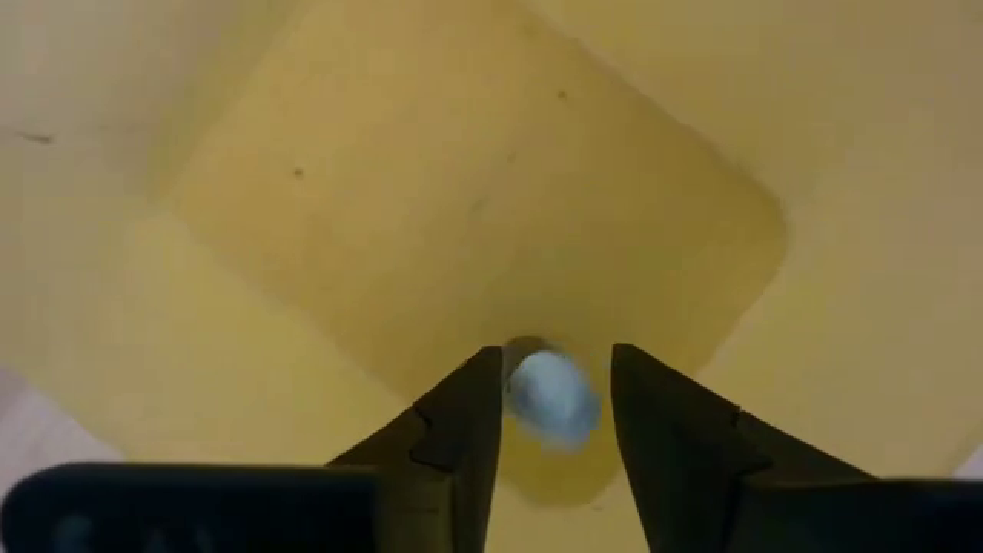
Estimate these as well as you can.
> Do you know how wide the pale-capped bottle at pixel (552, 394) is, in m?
0.019m.
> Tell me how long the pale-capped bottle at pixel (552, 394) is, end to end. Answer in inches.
1.3in.
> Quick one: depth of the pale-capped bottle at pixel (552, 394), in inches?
4.6in.
